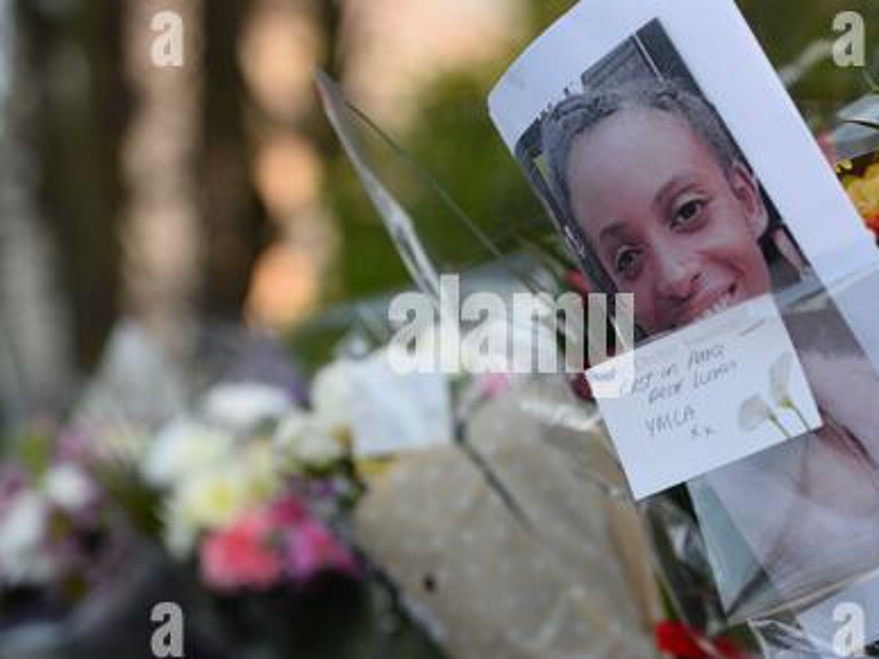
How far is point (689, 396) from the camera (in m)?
0.825
